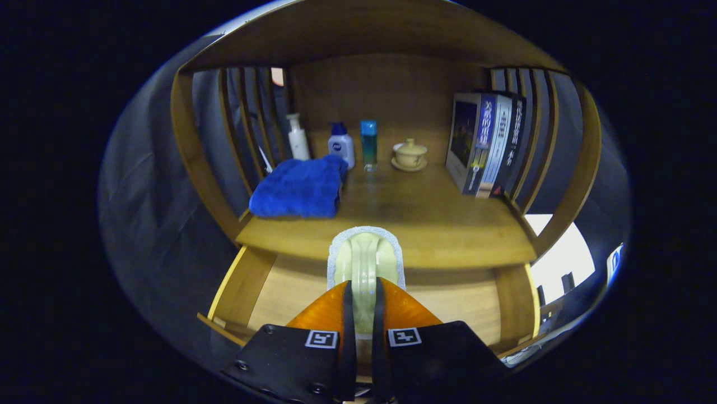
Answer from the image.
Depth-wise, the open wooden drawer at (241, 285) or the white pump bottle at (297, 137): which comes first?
The open wooden drawer

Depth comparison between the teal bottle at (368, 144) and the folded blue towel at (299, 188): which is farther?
The teal bottle

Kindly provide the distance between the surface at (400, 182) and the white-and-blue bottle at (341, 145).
About 179 mm

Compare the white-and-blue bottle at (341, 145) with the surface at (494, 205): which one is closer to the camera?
The surface at (494, 205)

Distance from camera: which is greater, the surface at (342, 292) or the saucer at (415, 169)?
The saucer at (415, 169)

